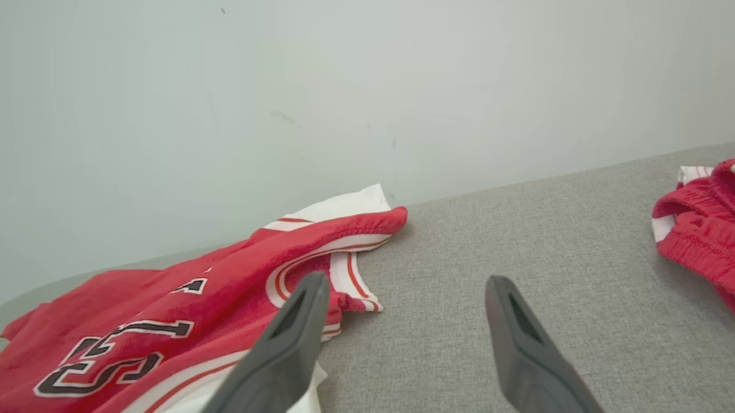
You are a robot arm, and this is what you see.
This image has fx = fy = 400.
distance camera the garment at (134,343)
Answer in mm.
Approximately 258 millimetres.

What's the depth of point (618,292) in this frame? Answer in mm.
Estimated at 209 millimetres.

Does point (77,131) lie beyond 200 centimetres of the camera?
Nope.

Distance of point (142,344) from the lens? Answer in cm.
Its depth is about 25.9 centimetres.

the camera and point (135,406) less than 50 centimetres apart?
Yep.

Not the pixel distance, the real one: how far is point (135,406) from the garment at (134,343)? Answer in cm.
roughly 4.9 centimetres

